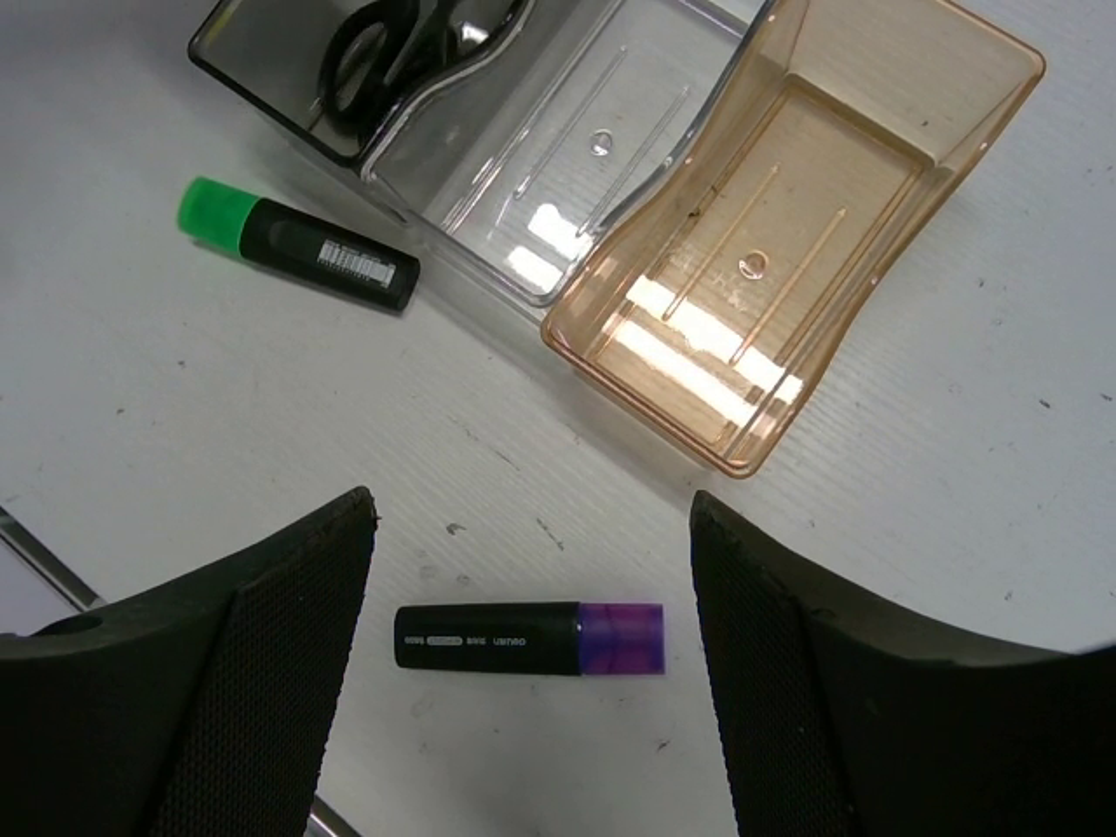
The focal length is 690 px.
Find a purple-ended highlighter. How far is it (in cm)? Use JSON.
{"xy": [555, 637], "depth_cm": 25.5}
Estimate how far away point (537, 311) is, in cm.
28.1
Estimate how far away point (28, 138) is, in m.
0.315
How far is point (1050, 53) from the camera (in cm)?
26.7
